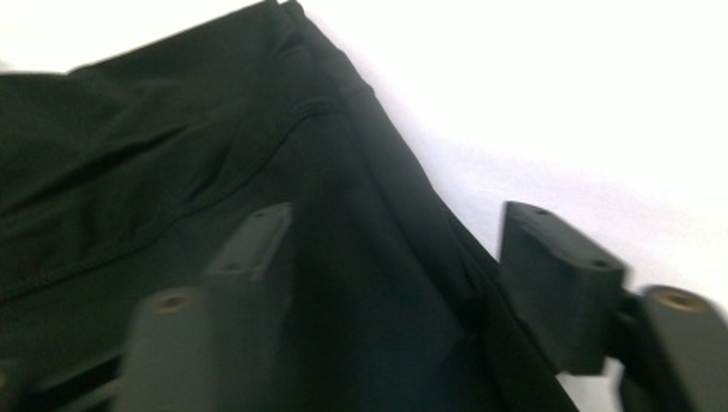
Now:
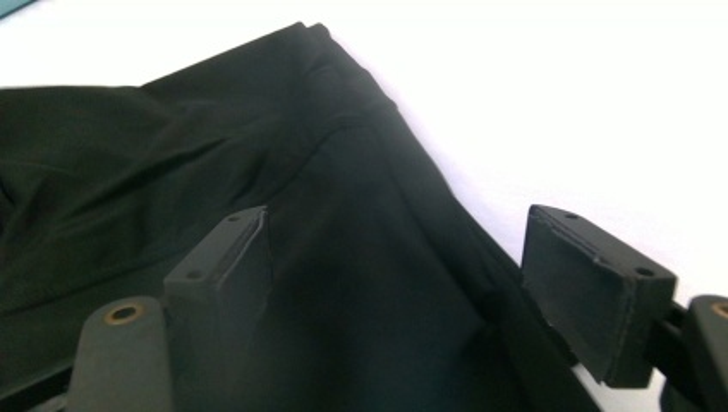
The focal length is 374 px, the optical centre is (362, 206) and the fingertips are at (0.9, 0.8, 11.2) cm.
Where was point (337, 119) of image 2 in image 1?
[308, 105]
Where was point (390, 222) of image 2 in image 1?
[366, 218]
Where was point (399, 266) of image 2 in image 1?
[375, 267]
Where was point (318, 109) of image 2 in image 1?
[289, 92]
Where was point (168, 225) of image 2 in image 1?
[120, 224]
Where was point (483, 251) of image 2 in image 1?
[462, 251]
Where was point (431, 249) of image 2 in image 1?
[410, 251]
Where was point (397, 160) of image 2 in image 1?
[375, 150]
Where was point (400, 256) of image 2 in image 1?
[377, 256]
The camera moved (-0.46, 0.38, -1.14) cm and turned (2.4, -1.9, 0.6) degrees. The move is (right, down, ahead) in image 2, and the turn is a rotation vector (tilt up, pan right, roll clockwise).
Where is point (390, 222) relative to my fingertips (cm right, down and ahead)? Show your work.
Match in image 1: (366, 218)
Lens distortion: small
With the camera's turn undone = (366, 218) rotated by (-2.4, 1.9, -0.6) degrees = (379, 234)
Disparity in y = 234 − 222 = 12 px
Pixels from centre = 234 − 206 = 28 px
Depth = (focal length × move down − pixels from centre × move ahead) ÷ disparity = (374 × 0.38 − 28 × (-1.14)) ÷ 12 = (142.12 − (-31.92)) ÷ 12 = 174.04 ÷ 12 = 14.5 cm
Right of the camera = (x − centre x) × depth ÷ focal length = (390 − 362) × 14.5 ÷ 374 = 1.1 cm
Down from the camera = (y − centre y) × depth ÷ focal length = (222 − 206) × 14.5 ÷ 374 = 0.6 cm
Offset = (right, down, depth) − fingertips = (1.1, 0.6, 14.5) − (0.9, 0.8, 11.2) = (0.2, -0.2, 3.3) cm
Would closing now pinch that exact spot? no
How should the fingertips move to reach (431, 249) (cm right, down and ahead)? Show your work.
Match in image 1: (410, 251)
Lens distortion: small
With the camera's turn undone = (410, 251) rotated by (-2.4, 1.9, -0.6) degrees = (424, 267)
Disparity in y = 267 − 249 = 18 px
Pixels from centre = 267 − 206 = 61 px
Depth = (focal length × move down − pixels from centre × move ahead) ÷ disparity = (374 × 0.38 − 61 × (-1.14)) ÷ 18 = (142.12 − (-69.54)) ÷ 18 = 211.66 ÷ 18 = 11.8 cm
Right of the camera = (x − centre x) × depth ÷ focal length = (431 − 362) × 11.8 ÷ 374 = 2.2 cm
Down from the camera = (y − centre y) × depth ÷ focal length = (249 − 206) × 11.8 ÷ 374 = 1.4 cm
Offset = (right, down, depth) − fingertips = (2.2, 1.4, 11.8) − (0.9, 0.8, 11.2) = (1.3, 0.6, 0.6) cm
Would closing now pinch that exact spot? yes
